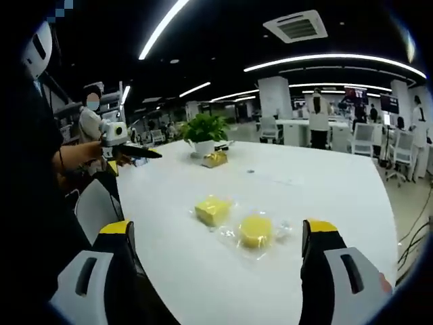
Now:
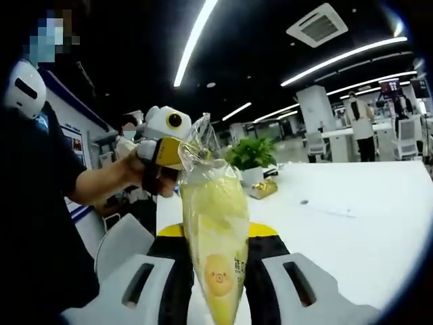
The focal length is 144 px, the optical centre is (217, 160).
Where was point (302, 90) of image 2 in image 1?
[264, 78]
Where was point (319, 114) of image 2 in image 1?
[277, 103]
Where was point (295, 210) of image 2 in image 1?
[242, 177]
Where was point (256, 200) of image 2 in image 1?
[207, 168]
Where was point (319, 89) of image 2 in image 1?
[282, 80]
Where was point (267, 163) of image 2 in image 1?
[219, 138]
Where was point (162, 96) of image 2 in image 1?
[124, 68]
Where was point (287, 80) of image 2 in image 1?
[251, 67]
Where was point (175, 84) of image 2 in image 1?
[140, 58]
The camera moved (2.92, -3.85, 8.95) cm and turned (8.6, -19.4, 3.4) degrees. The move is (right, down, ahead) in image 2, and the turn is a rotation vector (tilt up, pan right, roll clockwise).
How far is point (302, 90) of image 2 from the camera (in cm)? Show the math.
Same point in image 1: (264, 78)
Lens distortion: too large to triangulate
Depth by eye ≈ 415.7 cm
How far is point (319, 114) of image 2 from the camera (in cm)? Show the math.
Same point in image 1: (277, 103)
Lens distortion: too large to triangulate
Depth by eye ≈ 385.0 cm
